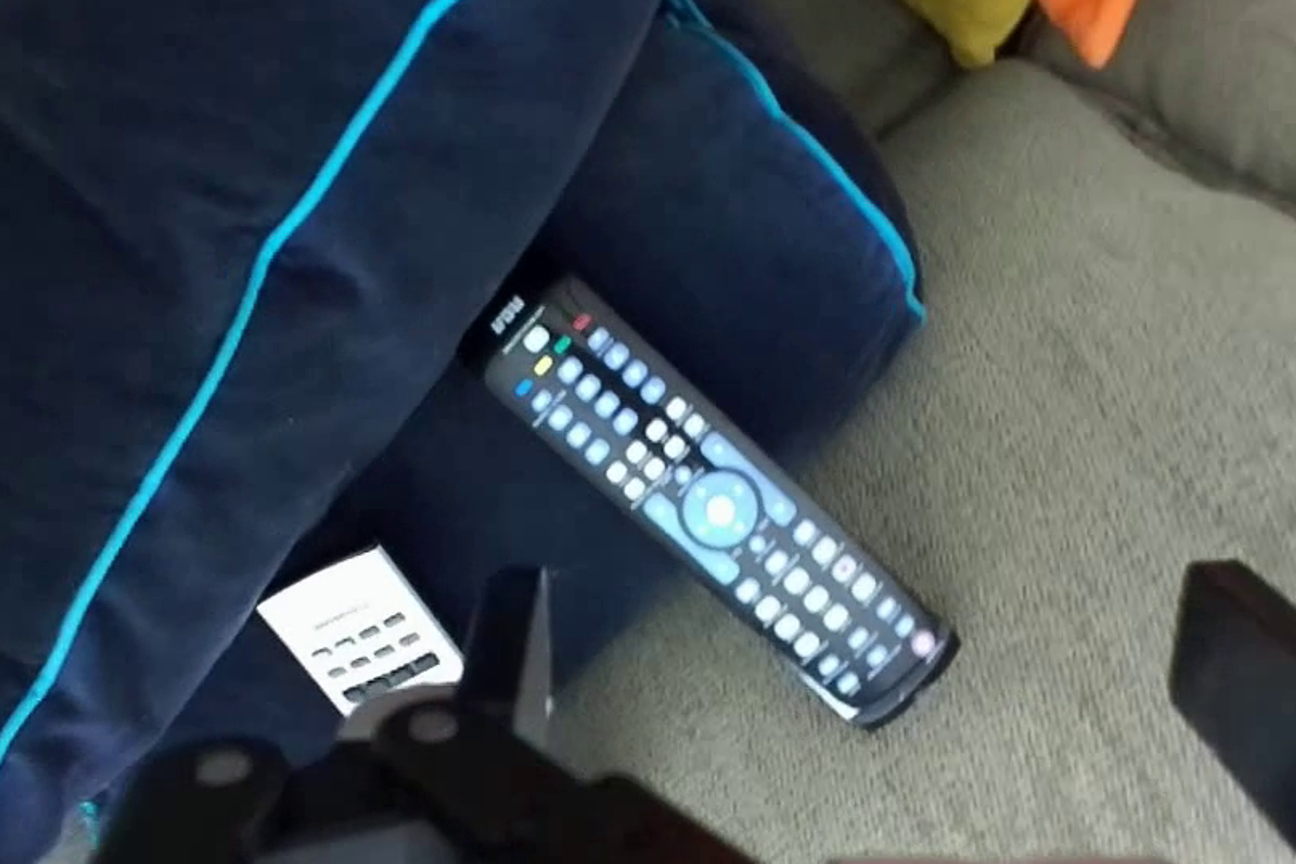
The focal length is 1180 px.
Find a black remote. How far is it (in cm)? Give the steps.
Pixel: (564, 362)
Edge pixels: (662, 541), (752, 445)
Apparent span = sqrt((752 - 662)^2 + (541 - 445)^2) = 132 px
Physical span ≈ 4.6 cm
Depth = focal length * physical span / apparent span = 1180 * 4.6 / 132 = 41.1 cm
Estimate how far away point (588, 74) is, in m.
0.334
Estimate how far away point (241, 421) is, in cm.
32.5
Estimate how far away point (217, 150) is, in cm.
30.2
